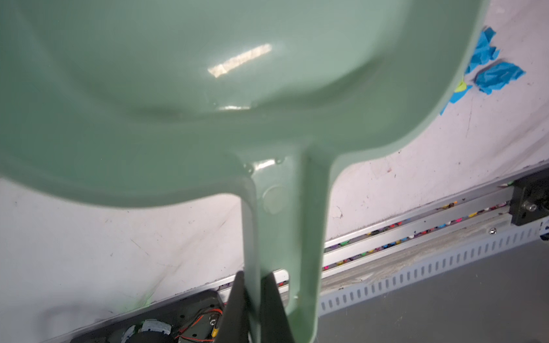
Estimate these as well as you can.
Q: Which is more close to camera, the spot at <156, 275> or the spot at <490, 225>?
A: spot at <156, 275>
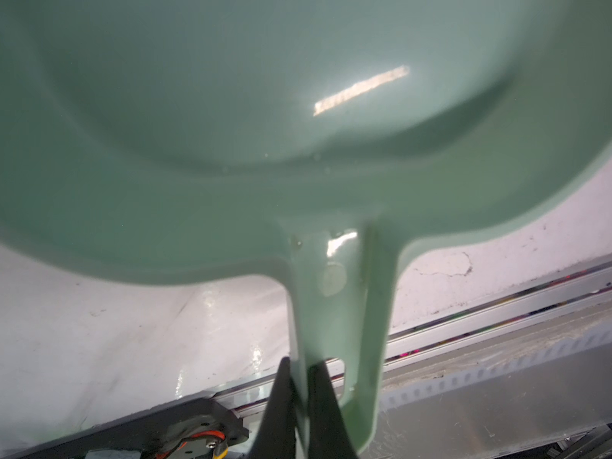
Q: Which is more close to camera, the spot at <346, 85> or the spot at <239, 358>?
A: spot at <346, 85>
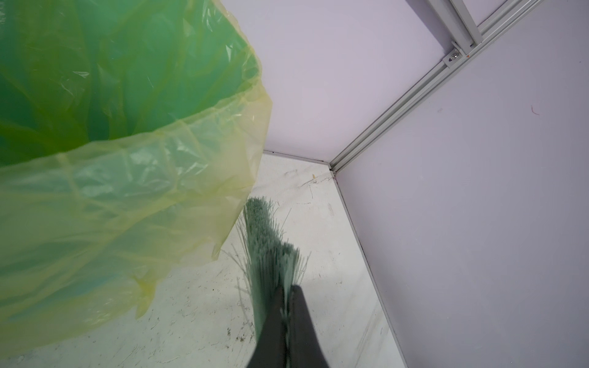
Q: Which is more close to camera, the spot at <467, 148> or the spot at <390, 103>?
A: spot at <467, 148>
